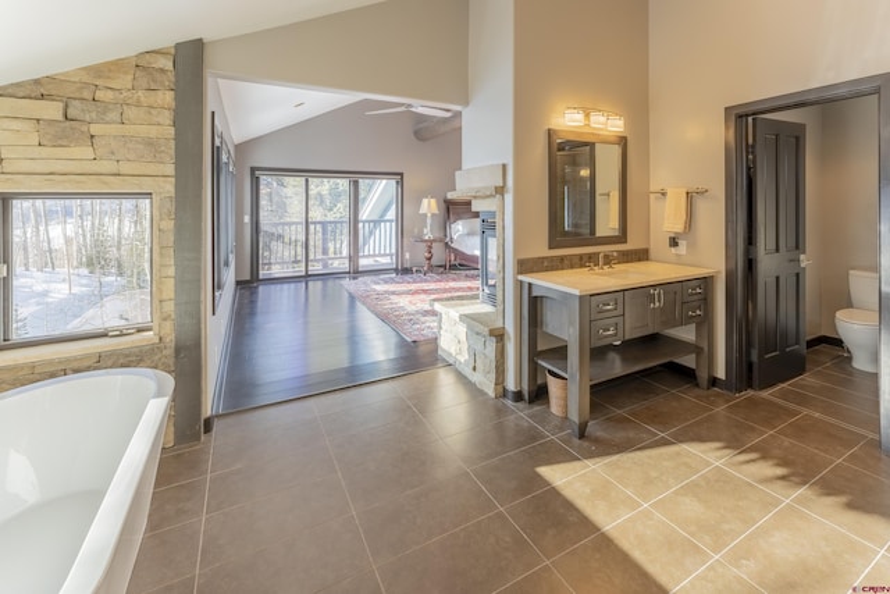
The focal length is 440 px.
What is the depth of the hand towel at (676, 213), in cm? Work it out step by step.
Endpoints: (679, 187), (675, 233)
Real size ≈ 36.4 cm
Apparent size = sqrt((679 - 675)^2 + (233 - 187)^2) = 46 px
Depth = focal length * real size / apparent size = 440 * 36.4 / 46 = 348.2 cm
